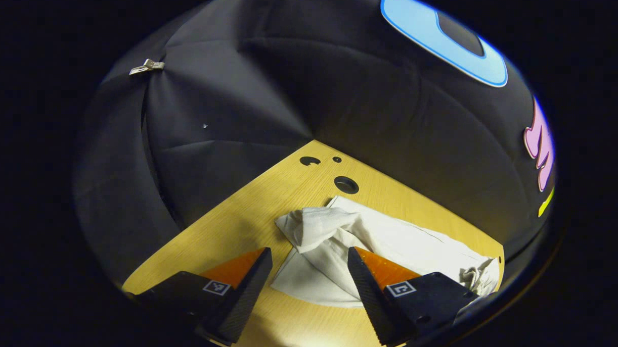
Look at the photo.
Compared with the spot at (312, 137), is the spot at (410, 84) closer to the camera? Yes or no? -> Yes
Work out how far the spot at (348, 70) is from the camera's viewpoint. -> It's 24 cm away.
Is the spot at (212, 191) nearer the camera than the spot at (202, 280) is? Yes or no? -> No
